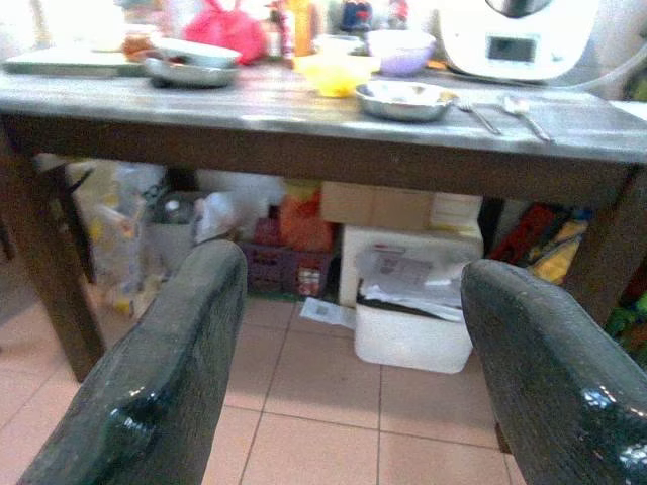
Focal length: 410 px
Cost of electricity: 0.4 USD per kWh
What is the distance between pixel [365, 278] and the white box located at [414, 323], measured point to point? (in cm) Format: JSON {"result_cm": 16.2}
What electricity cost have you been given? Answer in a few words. 0.4 USD per kWh
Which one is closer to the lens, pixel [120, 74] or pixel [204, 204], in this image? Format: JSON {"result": "pixel [120, 74]"}
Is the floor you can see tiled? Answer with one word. Yes
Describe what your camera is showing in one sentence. Two dark gripper fingers point toward a wooden table with bowls, cutlery and a white appliance on top, with boxes, bags and a crate stored beneath it.
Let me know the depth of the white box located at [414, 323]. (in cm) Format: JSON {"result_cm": 99.0}
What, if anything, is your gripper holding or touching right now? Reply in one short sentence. My gripper is empty and isn't touching anything.
